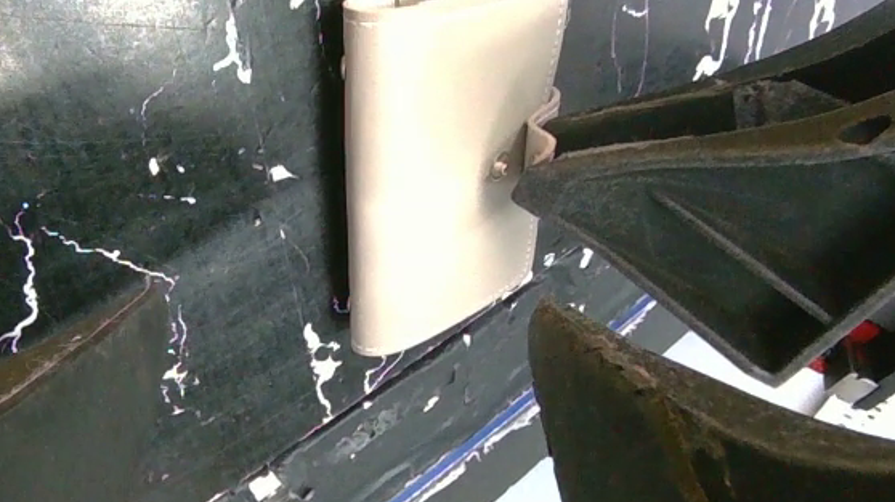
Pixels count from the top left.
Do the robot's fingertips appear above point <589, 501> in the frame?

Yes

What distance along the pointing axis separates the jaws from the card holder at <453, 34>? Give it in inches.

2.5 in

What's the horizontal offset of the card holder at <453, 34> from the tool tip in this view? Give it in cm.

Right by 2.7 cm

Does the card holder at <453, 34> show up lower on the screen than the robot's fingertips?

No

